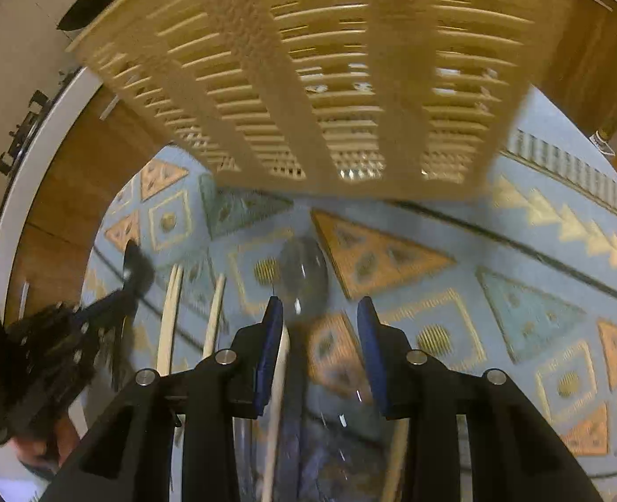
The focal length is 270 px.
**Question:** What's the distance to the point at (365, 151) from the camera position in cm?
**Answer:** 11.4 centimetres

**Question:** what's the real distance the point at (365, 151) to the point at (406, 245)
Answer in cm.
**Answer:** 5.9 centimetres

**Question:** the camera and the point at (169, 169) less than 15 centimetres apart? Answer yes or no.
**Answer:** no

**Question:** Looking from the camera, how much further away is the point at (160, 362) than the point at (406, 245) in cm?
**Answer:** 2.5 centimetres

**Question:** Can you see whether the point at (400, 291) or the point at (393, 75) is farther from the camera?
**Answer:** the point at (400, 291)

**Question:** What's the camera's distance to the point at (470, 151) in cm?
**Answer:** 9.8 centimetres

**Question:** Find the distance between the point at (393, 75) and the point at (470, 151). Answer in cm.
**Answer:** 5.6 centimetres

